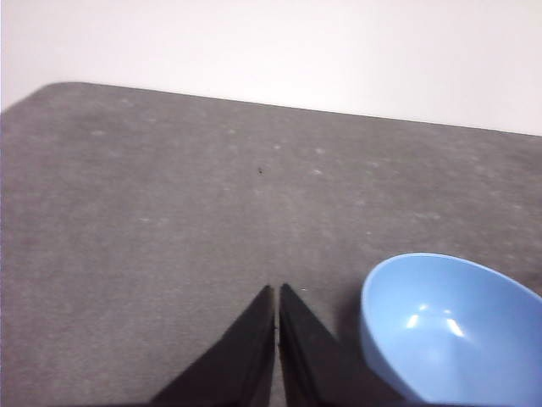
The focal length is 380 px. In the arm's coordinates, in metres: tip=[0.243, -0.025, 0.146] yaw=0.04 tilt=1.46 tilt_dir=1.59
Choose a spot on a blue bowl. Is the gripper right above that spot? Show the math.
Blue bowl: at (449, 331)
Spot straight below the gripper: below the image
Error right in the image: about 0.142 m
Error up in the image: about 0.114 m
Image right, in the arm's axes = (cos(yaw), sin(yaw)) = (cos(0.04), sin(0.04)) = (0.999, 0.040)
Image up, in the arm's axes = (-sin(yaw), cos(yaw)) = (-0.040, 0.999)
Move = error right * image right + error up * image up = 0.142 * (0.999, 0.040) + 0.114 * (-0.040, 0.999) = (0.137, 0.120) m
Target = tip + move = (0.243, -0.025) + (0.137, 0.120) = (0.380, 0.095) m
Length of the move = sqrt(0.137^2 + 0.120^2) = 0.182 m
Lined up (within 0.02 m)? 0.182 >= 0.02, so no
